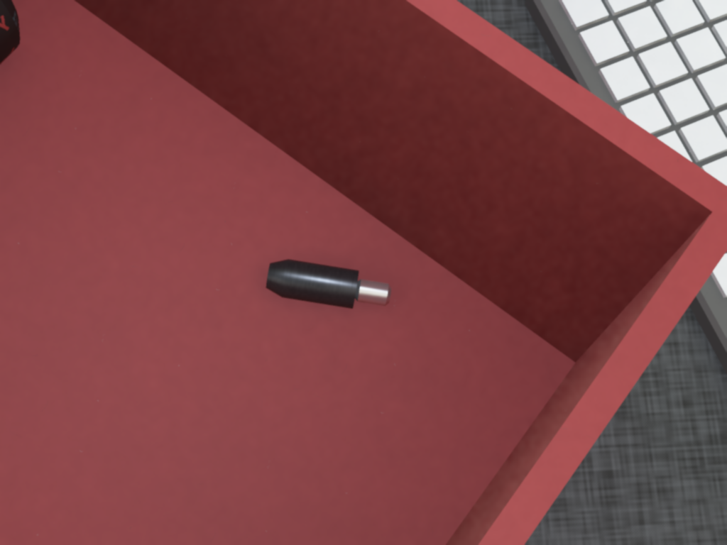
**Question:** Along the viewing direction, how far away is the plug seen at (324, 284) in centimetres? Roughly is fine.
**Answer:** Approx. 51 centimeters.

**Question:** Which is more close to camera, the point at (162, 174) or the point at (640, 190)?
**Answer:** The point at (640, 190).

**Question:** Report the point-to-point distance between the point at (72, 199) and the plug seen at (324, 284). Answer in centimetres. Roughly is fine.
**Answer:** Approx. 11 centimeters.

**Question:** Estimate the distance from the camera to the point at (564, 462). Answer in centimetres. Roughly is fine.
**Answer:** Approx. 33 centimeters.

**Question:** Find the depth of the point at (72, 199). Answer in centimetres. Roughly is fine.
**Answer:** Approx. 53 centimeters.

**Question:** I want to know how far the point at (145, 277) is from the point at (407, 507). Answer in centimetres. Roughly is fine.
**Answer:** Approx. 14 centimeters.

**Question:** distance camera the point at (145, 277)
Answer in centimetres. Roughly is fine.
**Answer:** Approx. 52 centimeters.

